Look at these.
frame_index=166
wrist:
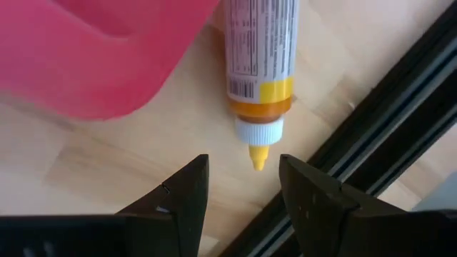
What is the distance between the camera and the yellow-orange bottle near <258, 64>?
115 millimeters

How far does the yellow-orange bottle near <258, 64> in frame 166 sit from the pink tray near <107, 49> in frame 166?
74 millimeters

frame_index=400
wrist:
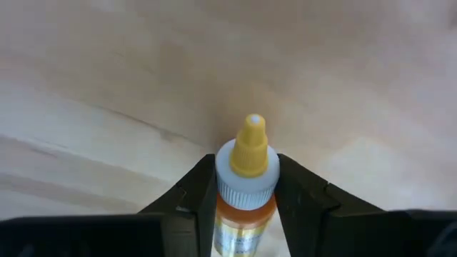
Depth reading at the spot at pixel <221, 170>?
95 millimeters

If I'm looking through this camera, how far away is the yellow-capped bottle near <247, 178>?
93 millimeters

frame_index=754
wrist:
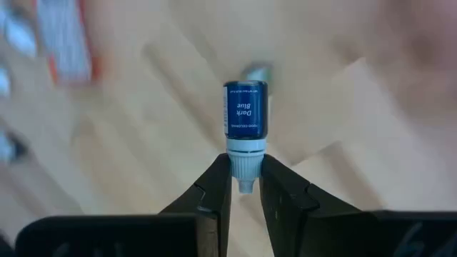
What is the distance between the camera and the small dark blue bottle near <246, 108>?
94 millimeters

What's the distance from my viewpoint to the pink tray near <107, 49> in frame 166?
111 millimeters

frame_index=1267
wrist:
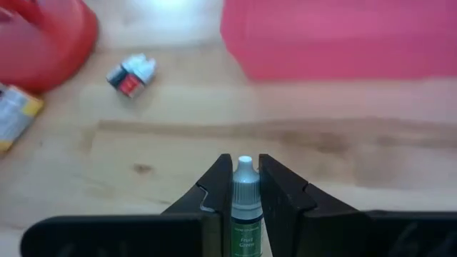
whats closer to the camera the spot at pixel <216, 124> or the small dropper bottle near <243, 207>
the small dropper bottle near <243, 207>

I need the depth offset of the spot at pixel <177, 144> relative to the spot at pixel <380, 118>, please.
36 millimeters

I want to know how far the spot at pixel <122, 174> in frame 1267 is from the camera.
235 millimeters

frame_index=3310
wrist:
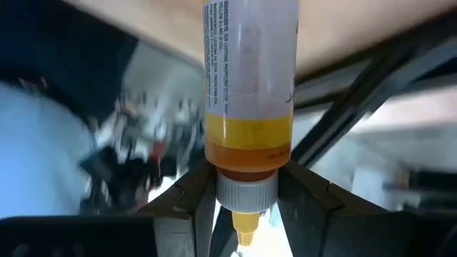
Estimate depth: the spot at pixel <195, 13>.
250 millimeters

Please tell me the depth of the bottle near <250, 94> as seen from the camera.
86 millimeters

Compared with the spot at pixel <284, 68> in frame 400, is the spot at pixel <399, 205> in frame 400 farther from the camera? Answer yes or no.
yes

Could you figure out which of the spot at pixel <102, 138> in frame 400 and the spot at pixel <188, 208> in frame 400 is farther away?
the spot at pixel <102, 138> in frame 400

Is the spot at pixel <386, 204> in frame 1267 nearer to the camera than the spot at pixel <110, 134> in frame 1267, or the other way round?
the spot at pixel <386, 204> in frame 1267

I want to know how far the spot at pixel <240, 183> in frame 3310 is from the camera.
91 millimeters

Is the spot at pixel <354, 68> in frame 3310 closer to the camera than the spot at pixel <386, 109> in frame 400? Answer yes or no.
no

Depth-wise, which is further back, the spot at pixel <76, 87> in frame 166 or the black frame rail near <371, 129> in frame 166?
the black frame rail near <371, 129> in frame 166

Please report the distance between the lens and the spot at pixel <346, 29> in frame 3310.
203 millimeters

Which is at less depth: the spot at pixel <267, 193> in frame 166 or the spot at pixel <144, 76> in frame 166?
the spot at pixel <144, 76> in frame 166

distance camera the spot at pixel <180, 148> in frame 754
212 millimeters

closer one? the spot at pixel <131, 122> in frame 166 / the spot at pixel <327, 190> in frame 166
the spot at pixel <327, 190> in frame 166

